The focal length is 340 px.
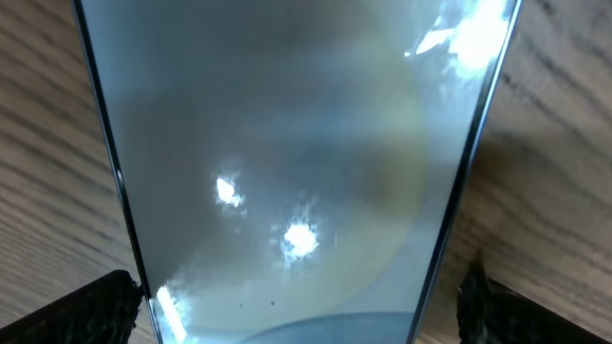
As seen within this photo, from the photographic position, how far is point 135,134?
0.080m

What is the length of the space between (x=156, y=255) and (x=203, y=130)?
0.136 ft

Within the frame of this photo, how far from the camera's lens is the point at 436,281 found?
9.6 cm

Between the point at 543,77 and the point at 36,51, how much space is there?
10.7 cm

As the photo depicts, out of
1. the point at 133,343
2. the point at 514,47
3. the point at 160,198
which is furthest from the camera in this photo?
the point at 133,343

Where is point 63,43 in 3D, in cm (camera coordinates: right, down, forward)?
(-5.2, -2.7, 7.2)

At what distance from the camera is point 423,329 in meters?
0.107

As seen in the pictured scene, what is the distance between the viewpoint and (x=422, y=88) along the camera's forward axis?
7.0 cm

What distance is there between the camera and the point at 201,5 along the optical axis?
66 millimetres

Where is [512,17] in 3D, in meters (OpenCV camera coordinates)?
(0.038, -0.029, 0.063)

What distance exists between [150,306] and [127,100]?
0.065 metres

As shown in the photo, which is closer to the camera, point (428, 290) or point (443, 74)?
point (443, 74)

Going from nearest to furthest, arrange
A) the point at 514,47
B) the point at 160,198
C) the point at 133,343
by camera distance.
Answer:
1. the point at 514,47
2. the point at 160,198
3. the point at 133,343

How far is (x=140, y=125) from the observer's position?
0.079 m

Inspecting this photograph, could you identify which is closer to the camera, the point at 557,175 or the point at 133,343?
the point at 557,175

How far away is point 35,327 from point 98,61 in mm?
54

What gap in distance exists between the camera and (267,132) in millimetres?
77

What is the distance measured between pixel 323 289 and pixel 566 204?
0.210 feet

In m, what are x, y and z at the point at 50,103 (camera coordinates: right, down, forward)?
(-0.060, -0.016, 0.079)

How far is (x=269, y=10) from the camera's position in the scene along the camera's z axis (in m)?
0.065

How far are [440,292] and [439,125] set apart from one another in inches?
2.03

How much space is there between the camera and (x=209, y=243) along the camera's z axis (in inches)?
3.61

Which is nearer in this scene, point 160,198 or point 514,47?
point 514,47
